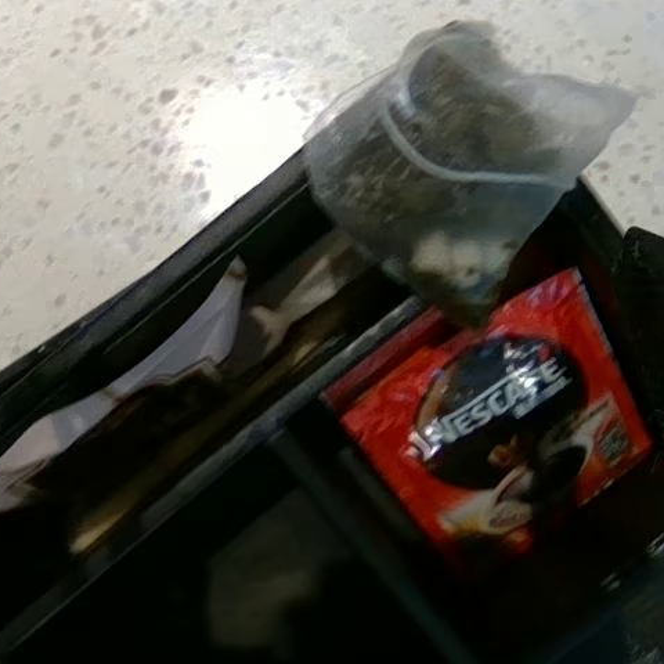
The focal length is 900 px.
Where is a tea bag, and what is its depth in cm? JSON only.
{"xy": [465, 155], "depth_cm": 15.9}
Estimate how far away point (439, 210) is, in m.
0.167
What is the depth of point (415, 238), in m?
0.171
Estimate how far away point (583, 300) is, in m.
0.210
